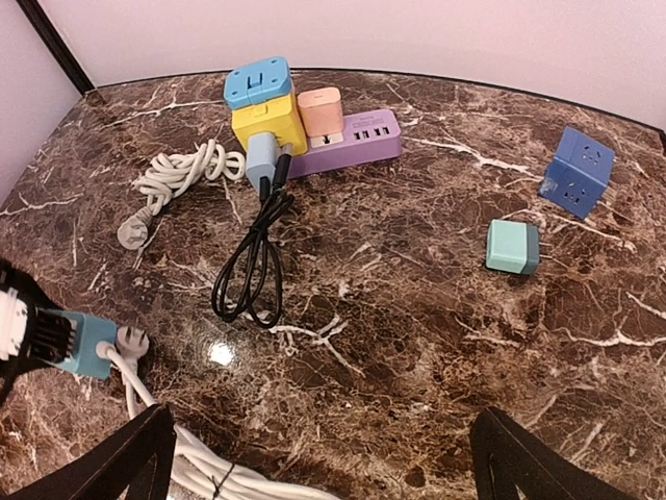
The blue cube socket located at <577, 177> vs. the blue cube-shaped plug adapter located at <94, 330> — which is nearer the gripper?
Options: the blue cube-shaped plug adapter | the blue cube socket
the blue cube-shaped plug adapter
